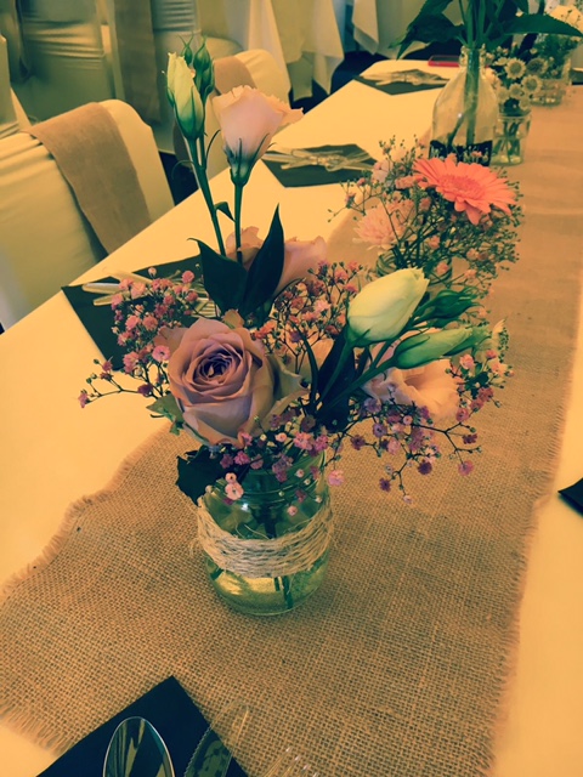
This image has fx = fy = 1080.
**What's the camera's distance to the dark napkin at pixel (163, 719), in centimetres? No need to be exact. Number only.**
66

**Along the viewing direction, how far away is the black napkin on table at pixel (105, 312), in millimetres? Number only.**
1034

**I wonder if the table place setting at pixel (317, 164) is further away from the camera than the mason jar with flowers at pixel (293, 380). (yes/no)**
Yes

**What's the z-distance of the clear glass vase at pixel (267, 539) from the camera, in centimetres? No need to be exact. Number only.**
68

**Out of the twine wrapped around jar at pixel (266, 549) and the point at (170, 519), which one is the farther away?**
point at (170, 519)

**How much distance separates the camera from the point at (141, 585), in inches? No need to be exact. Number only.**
29

